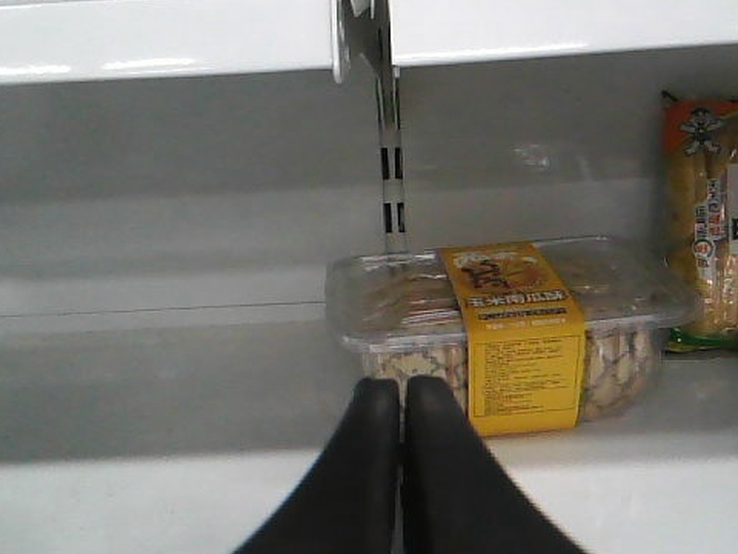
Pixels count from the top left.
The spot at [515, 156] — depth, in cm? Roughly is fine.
65 cm

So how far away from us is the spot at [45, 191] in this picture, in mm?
687 mm

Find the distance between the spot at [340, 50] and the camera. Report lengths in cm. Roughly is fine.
27 cm

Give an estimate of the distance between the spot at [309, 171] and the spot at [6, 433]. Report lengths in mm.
312 mm

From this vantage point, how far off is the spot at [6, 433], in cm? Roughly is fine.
58 cm

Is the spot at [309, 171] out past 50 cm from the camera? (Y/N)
Y

